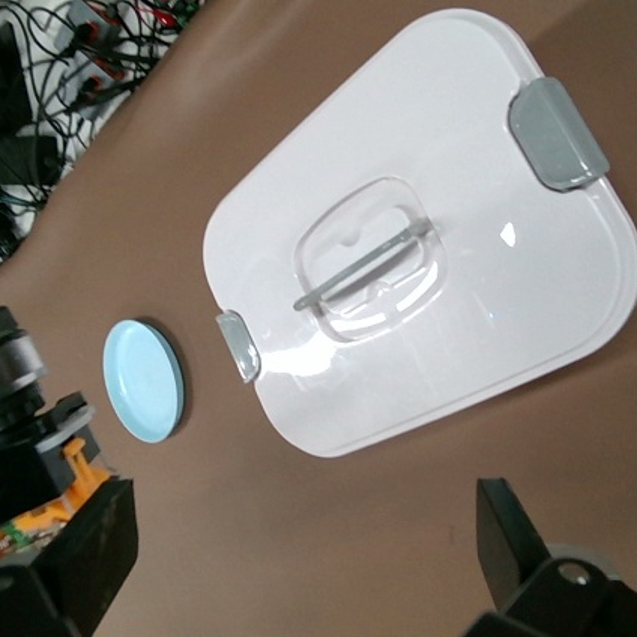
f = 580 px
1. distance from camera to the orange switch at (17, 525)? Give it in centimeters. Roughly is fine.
26 centimetres
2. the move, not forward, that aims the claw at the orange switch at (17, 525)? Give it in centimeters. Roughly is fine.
13 centimetres left and 6 centimetres down
